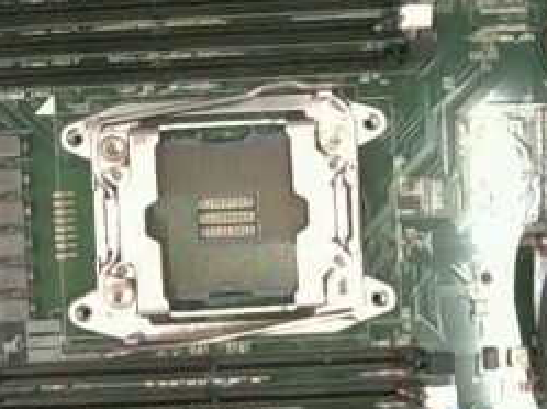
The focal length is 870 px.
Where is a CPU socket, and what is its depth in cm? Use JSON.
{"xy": [225, 194], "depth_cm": 27.5}
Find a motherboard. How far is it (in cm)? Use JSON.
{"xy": [99, 253], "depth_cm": 27.5}
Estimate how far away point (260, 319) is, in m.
0.275
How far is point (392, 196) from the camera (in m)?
0.275
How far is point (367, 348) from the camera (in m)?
0.273
